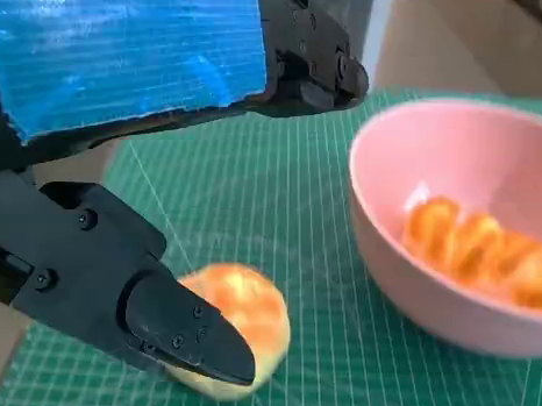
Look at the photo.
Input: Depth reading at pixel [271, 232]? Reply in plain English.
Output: I'd estimate 363 mm.
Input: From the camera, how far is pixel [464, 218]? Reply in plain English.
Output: Estimated at 318 mm.
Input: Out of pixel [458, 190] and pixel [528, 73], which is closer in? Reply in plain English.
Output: Pixel [458, 190] sits closer.
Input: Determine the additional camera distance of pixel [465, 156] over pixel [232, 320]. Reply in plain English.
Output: The gap is 99 mm.
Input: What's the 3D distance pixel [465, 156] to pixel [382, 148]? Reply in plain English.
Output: I get 82 mm.
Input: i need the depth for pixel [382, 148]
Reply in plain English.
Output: I'd estimate 316 mm.
